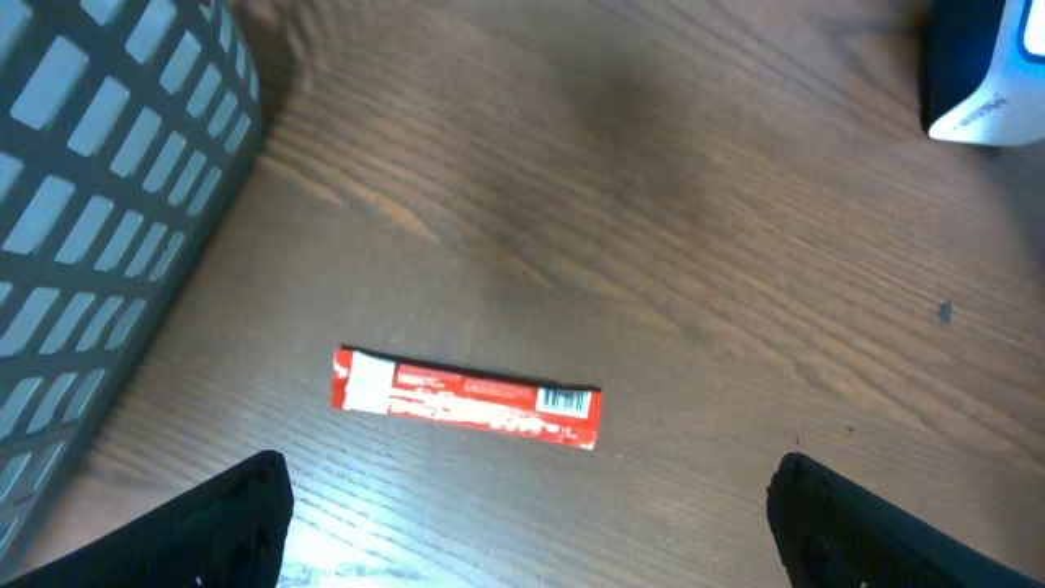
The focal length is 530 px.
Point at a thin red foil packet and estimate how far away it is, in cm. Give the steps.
Pixel: (386, 384)
Endpoints: (334, 376), (598, 419)
Span in pixels = √((598 - 334)² + (419 - 376)²) = 267 px
Real span ≈ 15.9 cm
Distance from the camera = focal length · real span / span in pixels = 530 · 15.9 / 267 = 31.6 cm
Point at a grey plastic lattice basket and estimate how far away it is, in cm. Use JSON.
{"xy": [133, 113], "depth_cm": 19.5}
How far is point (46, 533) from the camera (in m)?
0.28
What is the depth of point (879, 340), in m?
0.35
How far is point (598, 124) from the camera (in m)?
0.35
